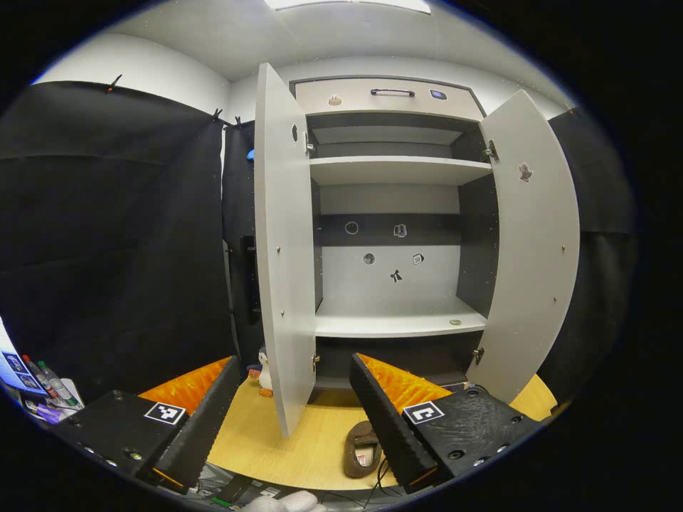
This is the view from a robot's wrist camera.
Input: I wonder if the spot at pixel [319, 119] is further away from the camera than the spot at pixel [170, 387].
Output: yes
Input: Which sits further from the lens, the spot at pixel [405, 362] or the spot at pixel [334, 208]? Answer in a sentence.
Output: In terms of distance to the camera, between the spot at pixel [334, 208] and the spot at pixel [405, 362] the larger belongs to the spot at pixel [334, 208].
Input: I want to know how far the spot at pixel [303, 134] is from the camera. Answer in cm. A rough figure will do. Answer in a sentence.
Output: The depth of the spot at pixel [303, 134] is 42cm.
Input: I need to know which of the spot at pixel [203, 284] and the spot at pixel [341, 203] is farther from the camera. Answer in a sentence.
Output: Between the spot at pixel [203, 284] and the spot at pixel [341, 203], the object deeper in the scene is the spot at pixel [203, 284].
